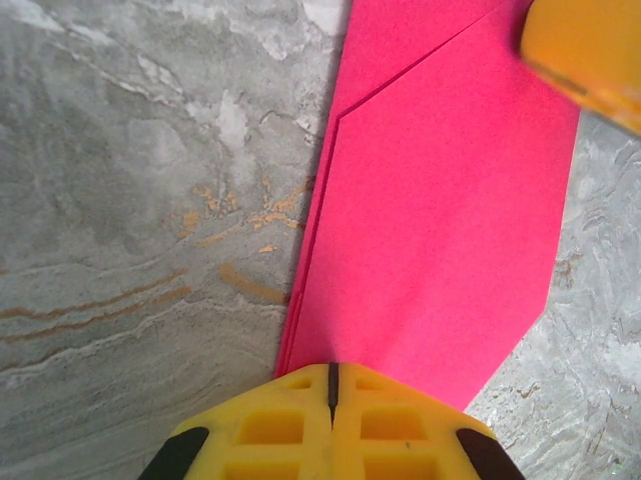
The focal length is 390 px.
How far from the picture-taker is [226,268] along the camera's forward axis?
0.08m

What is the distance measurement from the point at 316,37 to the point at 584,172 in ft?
0.39

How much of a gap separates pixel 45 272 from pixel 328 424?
5.1cm

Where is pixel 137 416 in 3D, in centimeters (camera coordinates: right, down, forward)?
(-3.5, 3.2, 7.2)

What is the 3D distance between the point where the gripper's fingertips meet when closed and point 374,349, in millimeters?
15

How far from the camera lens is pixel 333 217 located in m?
0.09

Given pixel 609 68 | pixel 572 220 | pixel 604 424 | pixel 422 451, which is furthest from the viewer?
pixel 604 424

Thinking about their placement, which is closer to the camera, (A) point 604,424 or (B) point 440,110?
(B) point 440,110

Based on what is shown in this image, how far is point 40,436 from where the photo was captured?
0.06 metres

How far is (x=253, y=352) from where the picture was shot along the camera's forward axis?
8.2cm

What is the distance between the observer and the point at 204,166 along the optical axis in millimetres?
70

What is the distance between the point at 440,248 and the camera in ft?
0.34

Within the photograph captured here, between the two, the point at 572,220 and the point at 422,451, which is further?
the point at 572,220

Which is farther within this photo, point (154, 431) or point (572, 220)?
point (572, 220)

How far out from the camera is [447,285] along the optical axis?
110mm

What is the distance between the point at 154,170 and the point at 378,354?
68mm

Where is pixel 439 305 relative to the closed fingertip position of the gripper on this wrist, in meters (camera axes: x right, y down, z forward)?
(0.030, -0.017, 0.017)

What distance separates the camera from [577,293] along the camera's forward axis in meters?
0.16

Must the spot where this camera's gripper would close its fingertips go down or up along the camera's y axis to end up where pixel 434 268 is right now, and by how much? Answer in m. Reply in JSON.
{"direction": "up", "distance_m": 0.028}

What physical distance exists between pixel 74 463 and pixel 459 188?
10.2 centimetres

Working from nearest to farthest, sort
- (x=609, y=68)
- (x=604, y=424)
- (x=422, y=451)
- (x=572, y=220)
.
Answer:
(x=422, y=451) < (x=609, y=68) < (x=572, y=220) < (x=604, y=424)

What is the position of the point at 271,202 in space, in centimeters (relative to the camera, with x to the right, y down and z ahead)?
(-1.1, -0.8, 7.8)

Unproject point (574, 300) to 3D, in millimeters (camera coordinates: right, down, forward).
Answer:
(101, 24, 157)

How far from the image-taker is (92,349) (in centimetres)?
6.5

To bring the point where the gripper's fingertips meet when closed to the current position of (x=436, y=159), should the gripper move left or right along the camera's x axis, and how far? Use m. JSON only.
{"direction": "right", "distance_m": 0.026}

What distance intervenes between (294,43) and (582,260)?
0.14m

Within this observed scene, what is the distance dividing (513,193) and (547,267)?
3.9 cm
